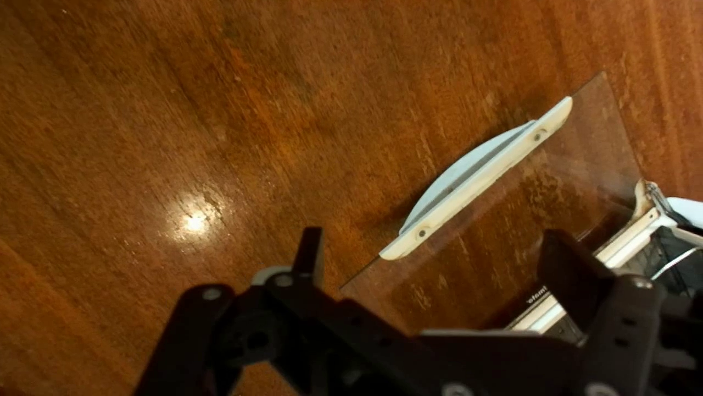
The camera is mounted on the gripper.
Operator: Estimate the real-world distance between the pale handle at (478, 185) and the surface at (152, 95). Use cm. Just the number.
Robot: 24.6
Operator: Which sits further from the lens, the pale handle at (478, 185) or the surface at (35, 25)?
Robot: pale handle at (478, 185)
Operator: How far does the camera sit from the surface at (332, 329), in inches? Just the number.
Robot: 3.5
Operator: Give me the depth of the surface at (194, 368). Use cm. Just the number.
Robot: 8.2
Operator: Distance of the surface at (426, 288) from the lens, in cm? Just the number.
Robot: 38.0
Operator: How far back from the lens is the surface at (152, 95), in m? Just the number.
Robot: 0.276
